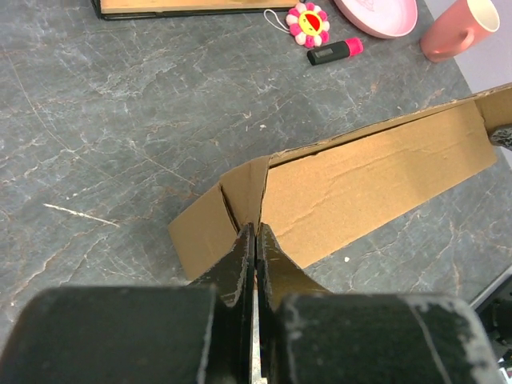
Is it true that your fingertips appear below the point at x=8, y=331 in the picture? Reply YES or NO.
NO
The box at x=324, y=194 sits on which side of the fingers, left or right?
right
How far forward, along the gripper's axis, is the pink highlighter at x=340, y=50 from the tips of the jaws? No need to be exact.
397 mm
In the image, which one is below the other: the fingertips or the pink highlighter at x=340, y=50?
the fingertips
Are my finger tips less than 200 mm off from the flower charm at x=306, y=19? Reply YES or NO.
NO
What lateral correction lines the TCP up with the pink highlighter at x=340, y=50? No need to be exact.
126 mm to the right
